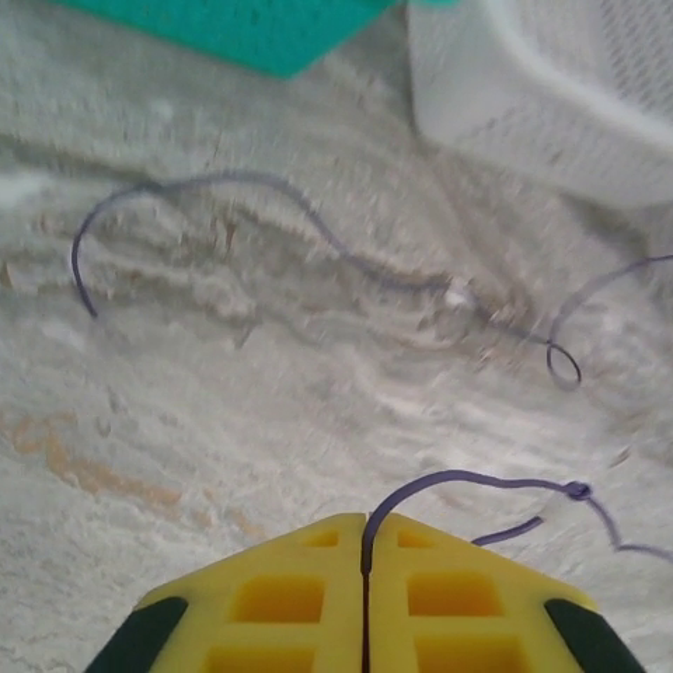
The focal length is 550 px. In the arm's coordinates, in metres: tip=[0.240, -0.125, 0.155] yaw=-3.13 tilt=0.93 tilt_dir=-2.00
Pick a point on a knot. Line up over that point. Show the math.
Knot: at (579, 491)
Spot straight below the gripper: (182, 546)
Gap right in the image ≈ 0.221 m
Gap up in the image ≈ 0.030 m
Image right, in the arm's axes = (cos(yaw), sin(yaw)) = (cos(-3.13), sin(-3.13)) = (-1.000, -0.012)
Image up, in the arm's axes = (-sin(yaw), cos(yaw)) = (0.012, -1.000)
Move = gap right * image right + gap up * image up = 0.221 * (-1.000, -0.012) + 0.030 * (0.012, -1.000) = (-0.221, -0.033) m
New position = tip + move = (0.240, -0.125) + (-0.221, -0.033) = (0.019, -0.158) m
Distance to move = sqrt((-0.221)^2 + (-0.033)^2) = 0.223 m
Lined up before the move (within 0.02 m)? 0.223 >= 0.02, so no
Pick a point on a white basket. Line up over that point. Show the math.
White basket: at (635, 112)
Spot straight below the gripper: (182, 546)
Gap right in the image ≈ 0.162 m
Gap up in the image ≈ 0.189 m
Image right, in the arm's axes = (cos(yaw), sin(yaw)) = (cos(-3.13), sin(-3.13)) = (-1.000, -0.012)
Image up, in the arm's axes = (-sin(yaw), cos(yaw)) = (0.012, -1.000)
Move = gap right * image right + gap up * image up = 0.162 * (-1.000, -0.012) + 0.189 * (0.012, -1.000) = (-0.160, -0.191) m
New position = tip + move = (0.240, -0.125) + (-0.160, -0.191) = (0.080, -0.316) m
Distance to move = sqrt((-0.160)^2 + (-0.191)^2) = 0.249 m
Lined up before the move (within 0.02 m)? 0.249 >= 0.02, so no
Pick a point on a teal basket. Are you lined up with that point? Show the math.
Teal basket: at (271, 35)
Spot straight below the gripper: (182, 546)
Gap right in the image ≈ 0.005 m
Gap up in the image ≈ 0.217 m
Image right, in the arm's axes = (cos(yaw), sin(yaw)) = (cos(-3.13), sin(-3.13)) = (-1.000, -0.012)
Image up, in the arm's axes = (-sin(yaw), cos(yaw)) = (0.012, -1.000)
Move = gap right * image right + gap up * image up = 0.005 * (-1.000, -0.012) + 0.217 * (0.012, -1.000) = (-0.002, -0.217) m
New position = tip + move = (0.240, -0.125) + (-0.002, -0.217) = (0.238, -0.342) m
Distance to move = sqrt((-0.002)^2 + (-0.217)^2) = 0.217 m
Lined up (within 0.02 m)? 0.217 >= 0.02, so no
